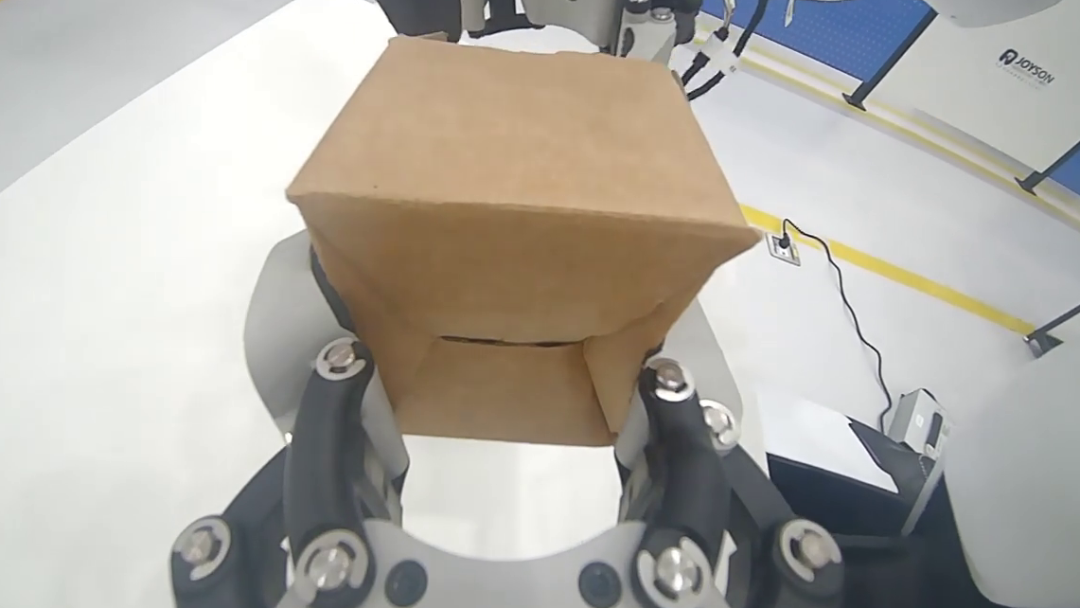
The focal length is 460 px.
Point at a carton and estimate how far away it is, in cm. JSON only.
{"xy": [505, 156], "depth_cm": 8.2}
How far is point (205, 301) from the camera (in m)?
0.291
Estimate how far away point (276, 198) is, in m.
0.362
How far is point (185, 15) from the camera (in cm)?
154.4
